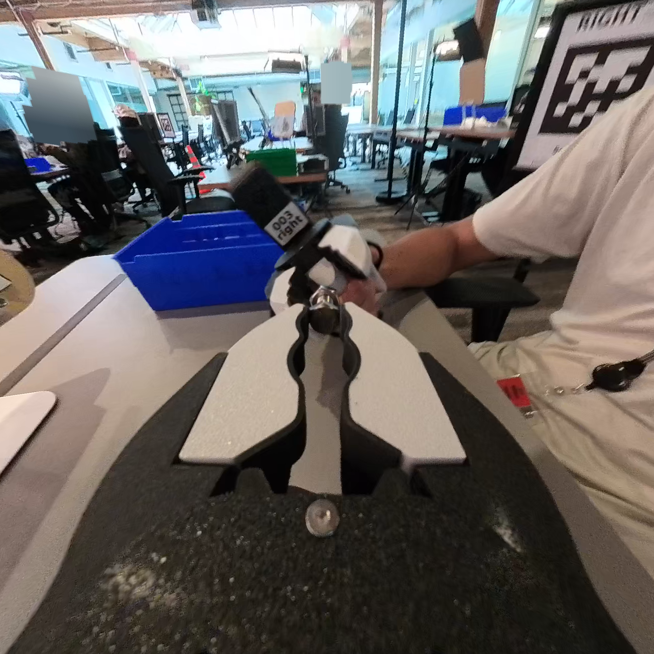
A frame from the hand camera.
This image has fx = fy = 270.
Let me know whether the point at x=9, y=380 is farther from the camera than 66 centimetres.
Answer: no
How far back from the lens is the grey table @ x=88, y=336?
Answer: 41.8 centimetres
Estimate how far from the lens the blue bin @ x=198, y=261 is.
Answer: 40.8 centimetres
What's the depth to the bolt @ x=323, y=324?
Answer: 13.4 centimetres
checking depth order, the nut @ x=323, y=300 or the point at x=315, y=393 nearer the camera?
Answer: the nut @ x=323, y=300
